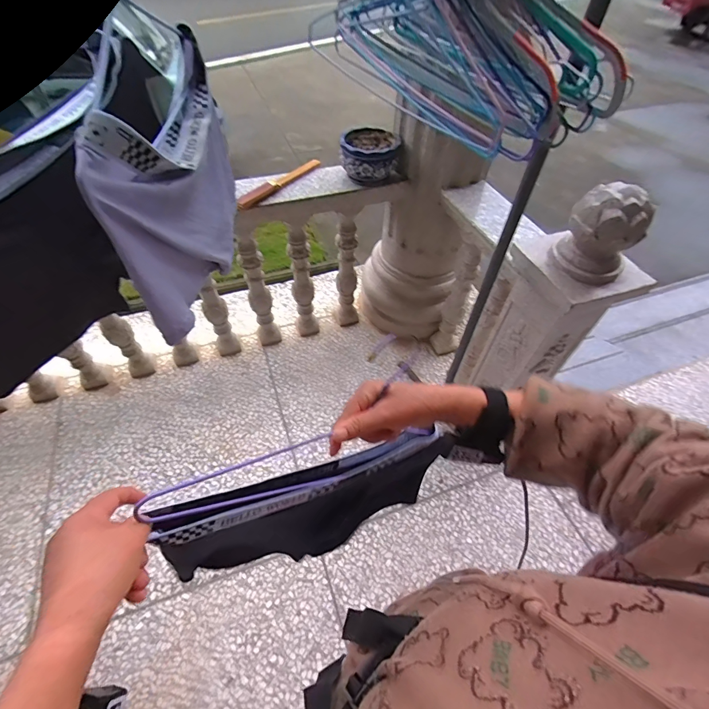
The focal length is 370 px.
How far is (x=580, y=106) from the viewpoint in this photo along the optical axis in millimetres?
463

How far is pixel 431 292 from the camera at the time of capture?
163.9 centimetres

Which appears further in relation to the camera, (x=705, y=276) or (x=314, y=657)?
(x=705, y=276)

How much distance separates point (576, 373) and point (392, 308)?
3.042 feet

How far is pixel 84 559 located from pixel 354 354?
1.517 metres

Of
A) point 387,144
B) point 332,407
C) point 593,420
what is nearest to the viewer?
point 593,420

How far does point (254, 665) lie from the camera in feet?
3.477

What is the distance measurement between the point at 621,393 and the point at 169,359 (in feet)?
6.595

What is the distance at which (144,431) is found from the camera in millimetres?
1475

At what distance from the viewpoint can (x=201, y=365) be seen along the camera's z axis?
65.75 inches

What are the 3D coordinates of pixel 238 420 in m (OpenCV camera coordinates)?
(-0.485, 0.276, 1.523)

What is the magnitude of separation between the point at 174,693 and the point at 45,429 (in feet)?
3.450

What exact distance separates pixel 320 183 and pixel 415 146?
0.342 meters

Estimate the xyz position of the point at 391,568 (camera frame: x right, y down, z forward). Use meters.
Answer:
(0.123, 0.714, 1.217)

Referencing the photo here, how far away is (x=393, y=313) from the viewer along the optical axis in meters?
1.761

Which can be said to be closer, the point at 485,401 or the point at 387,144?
the point at 485,401

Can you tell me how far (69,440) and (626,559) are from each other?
174.9 centimetres

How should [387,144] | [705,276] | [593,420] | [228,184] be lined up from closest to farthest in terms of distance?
[593,420] < [228,184] < [387,144] < [705,276]

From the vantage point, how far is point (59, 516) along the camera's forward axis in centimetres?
125.4

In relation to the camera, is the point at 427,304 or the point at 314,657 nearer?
the point at 314,657

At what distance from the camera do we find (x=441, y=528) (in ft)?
4.231

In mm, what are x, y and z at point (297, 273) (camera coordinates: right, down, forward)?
(-243, -346, 1567)

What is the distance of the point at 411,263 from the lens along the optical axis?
1581 millimetres
